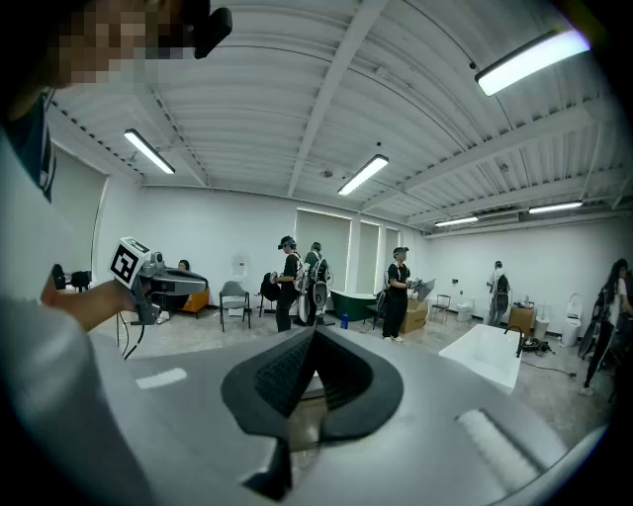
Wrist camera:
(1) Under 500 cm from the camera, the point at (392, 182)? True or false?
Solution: true
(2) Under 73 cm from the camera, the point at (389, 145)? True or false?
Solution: false
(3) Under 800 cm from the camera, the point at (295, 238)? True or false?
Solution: true
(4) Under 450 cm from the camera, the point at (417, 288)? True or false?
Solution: true
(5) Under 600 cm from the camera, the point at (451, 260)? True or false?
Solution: true
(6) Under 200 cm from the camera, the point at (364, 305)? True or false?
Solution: false
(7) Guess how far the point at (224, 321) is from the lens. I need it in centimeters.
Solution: The point at (224, 321) is at a depth of 246 cm.
